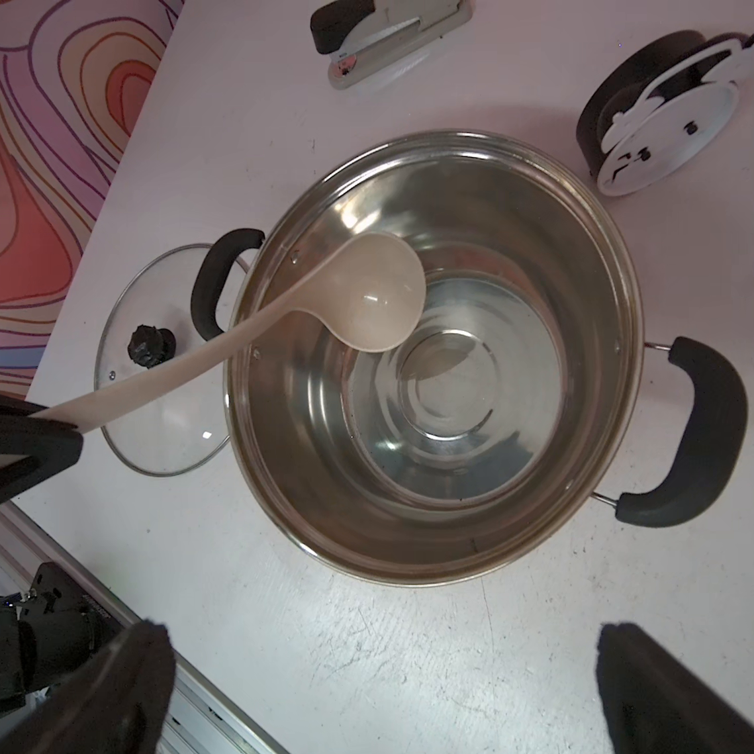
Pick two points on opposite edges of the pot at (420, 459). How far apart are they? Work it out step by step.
Physical size ≈ 25.9 cm
Opposite edges: (229, 427), (639, 300)
Size in the image = √((639 - 229)² + (427 - 300)²) = 429 px
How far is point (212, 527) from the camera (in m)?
0.44
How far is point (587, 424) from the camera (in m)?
0.27
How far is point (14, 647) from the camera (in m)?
0.39
